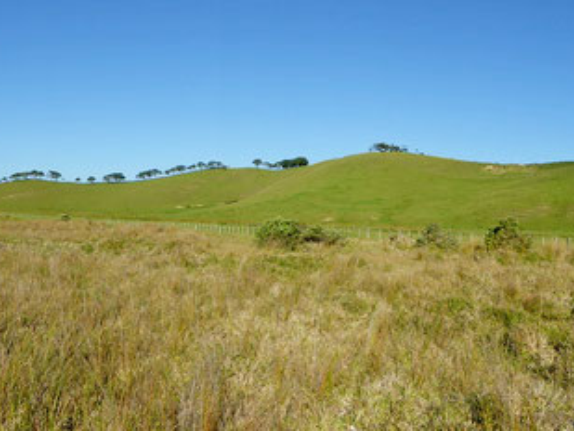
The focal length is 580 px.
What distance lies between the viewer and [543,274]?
523 inches

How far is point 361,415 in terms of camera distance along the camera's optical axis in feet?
16.0

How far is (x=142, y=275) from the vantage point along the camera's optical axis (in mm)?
13617

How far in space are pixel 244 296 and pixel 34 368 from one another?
4859 mm

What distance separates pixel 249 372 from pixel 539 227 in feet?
211

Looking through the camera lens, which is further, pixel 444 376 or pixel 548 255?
pixel 548 255

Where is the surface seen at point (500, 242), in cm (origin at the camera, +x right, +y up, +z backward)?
(1061, -140, -2774)

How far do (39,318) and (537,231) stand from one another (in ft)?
190

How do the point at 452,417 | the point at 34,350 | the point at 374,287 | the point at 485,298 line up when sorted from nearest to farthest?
the point at 452,417
the point at 34,350
the point at 485,298
the point at 374,287

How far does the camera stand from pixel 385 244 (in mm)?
30637

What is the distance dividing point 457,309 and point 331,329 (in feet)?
8.26

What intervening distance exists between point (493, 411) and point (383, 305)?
514 cm

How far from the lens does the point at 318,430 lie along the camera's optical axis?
4.71 metres

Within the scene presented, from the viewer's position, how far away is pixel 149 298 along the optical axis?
394 inches

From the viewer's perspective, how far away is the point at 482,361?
18.6 feet

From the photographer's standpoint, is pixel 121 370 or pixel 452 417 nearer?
pixel 452 417

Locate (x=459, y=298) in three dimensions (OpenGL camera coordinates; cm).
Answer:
(307, -152, -1013)

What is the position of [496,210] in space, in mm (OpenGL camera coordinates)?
(27715, 607, -73915)

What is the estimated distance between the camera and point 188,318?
326 inches

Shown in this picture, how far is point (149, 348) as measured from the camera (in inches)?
267

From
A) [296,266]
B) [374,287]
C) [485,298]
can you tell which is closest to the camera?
[485,298]

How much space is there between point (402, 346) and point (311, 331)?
146 cm
